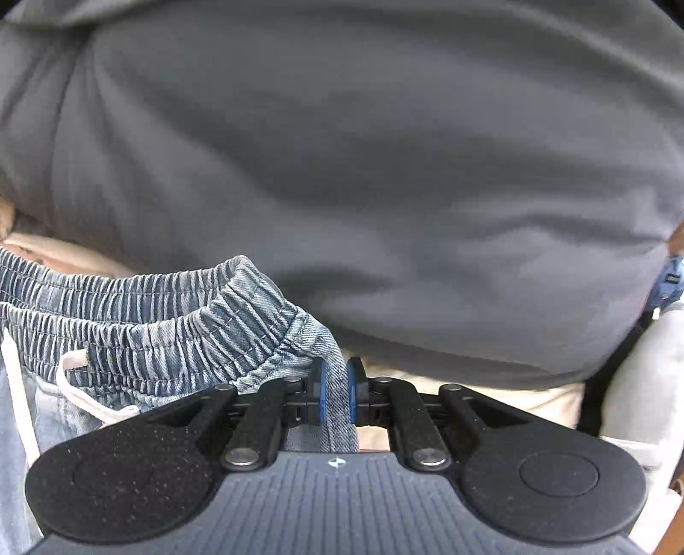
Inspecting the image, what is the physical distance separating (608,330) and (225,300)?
0.230 m

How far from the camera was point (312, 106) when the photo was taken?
112 mm

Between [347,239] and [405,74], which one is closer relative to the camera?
[405,74]

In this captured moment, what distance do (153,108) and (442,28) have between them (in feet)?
0.436

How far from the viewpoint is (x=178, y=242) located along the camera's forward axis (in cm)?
15.6

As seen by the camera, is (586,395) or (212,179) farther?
(586,395)

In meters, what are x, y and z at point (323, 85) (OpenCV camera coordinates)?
(-0.007, -0.079, 0.105)

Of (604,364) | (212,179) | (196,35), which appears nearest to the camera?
(196,35)

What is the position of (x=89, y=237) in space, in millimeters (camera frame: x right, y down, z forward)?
(-168, -35, 161)

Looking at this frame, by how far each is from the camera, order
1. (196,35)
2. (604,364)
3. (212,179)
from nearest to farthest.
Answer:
(196,35)
(212,179)
(604,364)

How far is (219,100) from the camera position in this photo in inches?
4.44

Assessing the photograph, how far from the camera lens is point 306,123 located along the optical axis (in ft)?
0.382

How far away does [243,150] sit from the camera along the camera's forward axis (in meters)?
0.128

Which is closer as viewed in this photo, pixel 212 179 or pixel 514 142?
pixel 514 142

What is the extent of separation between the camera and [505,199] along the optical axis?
0.123 meters

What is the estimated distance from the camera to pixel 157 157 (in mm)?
132

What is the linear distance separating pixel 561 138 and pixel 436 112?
0.057 m

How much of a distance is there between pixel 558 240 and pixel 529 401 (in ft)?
0.405

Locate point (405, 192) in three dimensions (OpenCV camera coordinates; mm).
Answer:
(27, -41, 130)

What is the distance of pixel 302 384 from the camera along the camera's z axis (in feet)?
0.335

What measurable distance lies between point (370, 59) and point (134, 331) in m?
0.159

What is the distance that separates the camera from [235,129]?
0.121m

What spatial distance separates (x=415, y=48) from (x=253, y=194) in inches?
3.81
